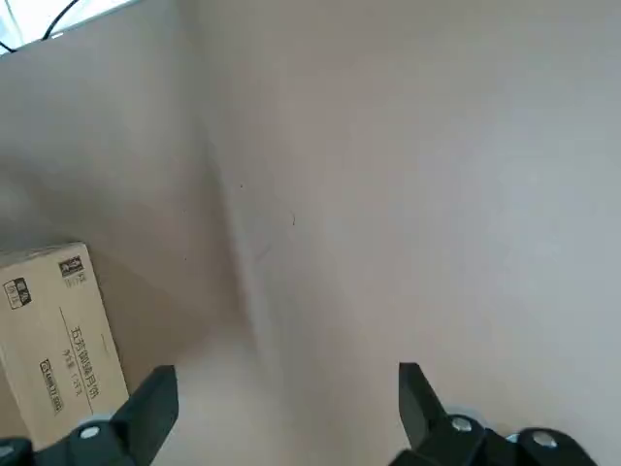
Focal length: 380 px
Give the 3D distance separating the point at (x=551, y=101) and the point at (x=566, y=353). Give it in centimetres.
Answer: 38.3 centimeters
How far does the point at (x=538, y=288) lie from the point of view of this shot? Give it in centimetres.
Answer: 56.7 centimeters
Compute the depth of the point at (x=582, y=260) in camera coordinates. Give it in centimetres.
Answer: 55.4 centimeters
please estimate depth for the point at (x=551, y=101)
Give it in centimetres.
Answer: 52.6 centimeters
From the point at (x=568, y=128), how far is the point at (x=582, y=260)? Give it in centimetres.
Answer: 19.5 centimeters
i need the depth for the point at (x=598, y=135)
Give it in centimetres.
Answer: 52.8 centimeters
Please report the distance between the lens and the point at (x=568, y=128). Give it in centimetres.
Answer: 53.0 centimeters
